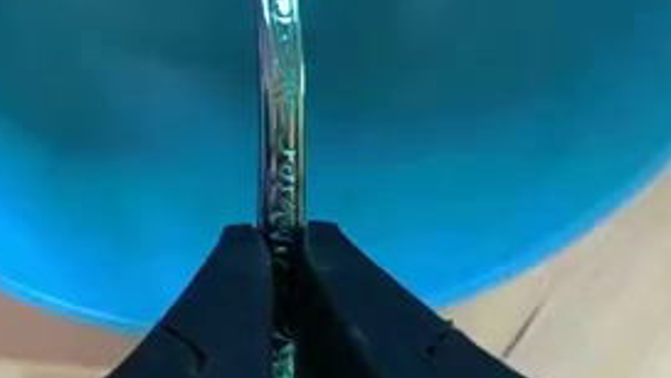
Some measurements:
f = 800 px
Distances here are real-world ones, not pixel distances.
Work out how far point column 669, row 1 is from point column 341, row 156.
6.2 cm.
Can you tell if point column 383, row 315 is closer to the camera than point column 669, row 1? Return a boolean.
True
Tell me if point column 215, row 55 is farther away than point column 627, row 134. Return a boolean.
True
Tell me how far it is between point column 383, row 315 and point column 625, row 40.
8.6 cm.
Distance of point column 625, row 40 from camera < 30 cm? Return a boolean.
True
Distance of point column 341, row 156 from the lens?
15.7 cm.
Estimate the distance that separates point column 627, row 134 and point column 215, row 55.
7.8 cm.
